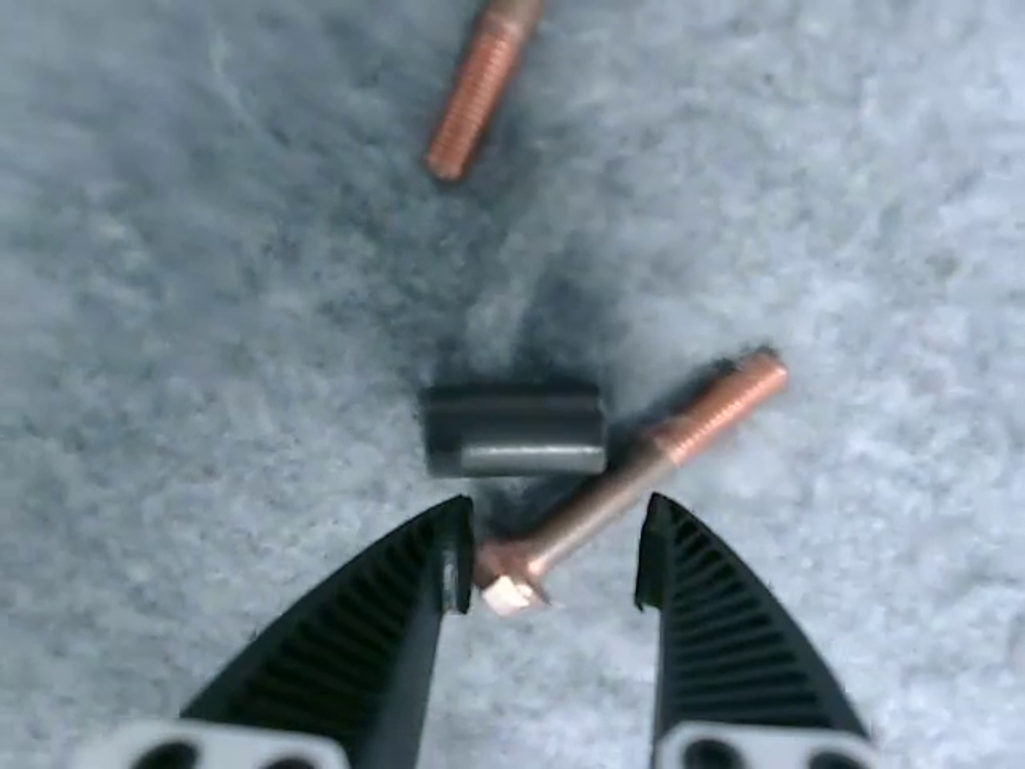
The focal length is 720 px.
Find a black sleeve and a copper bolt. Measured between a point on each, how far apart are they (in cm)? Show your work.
Black sleeve: at (514, 431), depth ≈ 13.1 cm
Copper bolt: at (641, 470), depth ≈ 13.9 cm
Offset across the image ≈ 2.6 cm
Depth offset = 13.9 - 13.1 = 0.8 cm
Distance = sqrt(offset across the image^2 + depth offset^2) = sqrt(2.6^2 + 0.8^2) = 2.7 cm
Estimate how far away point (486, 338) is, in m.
0.140
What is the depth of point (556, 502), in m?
0.145
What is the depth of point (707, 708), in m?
0.083
